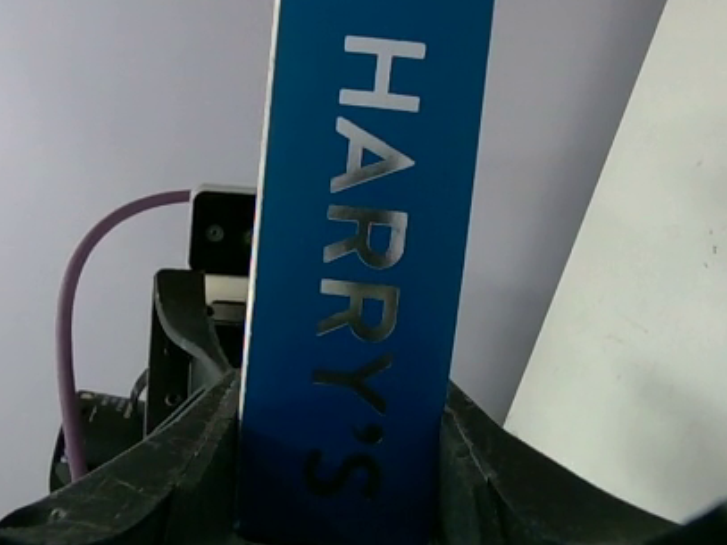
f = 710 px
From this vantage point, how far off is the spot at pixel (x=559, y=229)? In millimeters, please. 655 millimeters
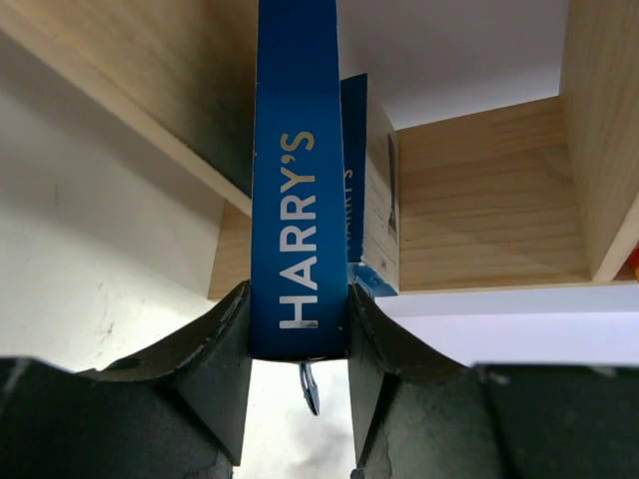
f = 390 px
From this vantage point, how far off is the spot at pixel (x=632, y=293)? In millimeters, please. 832 millimeters
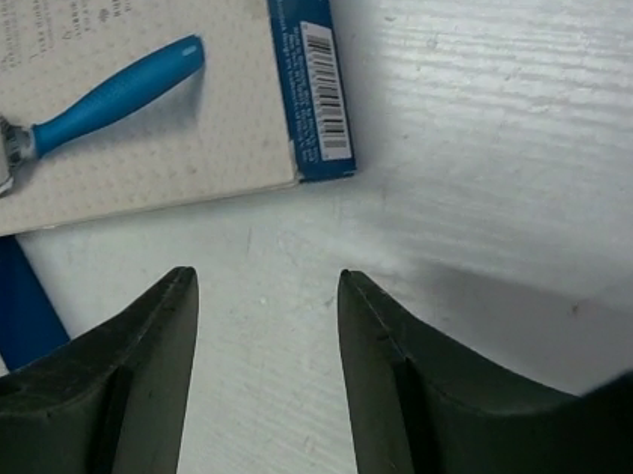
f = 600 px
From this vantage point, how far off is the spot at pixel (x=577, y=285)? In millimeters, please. 152 millimeters
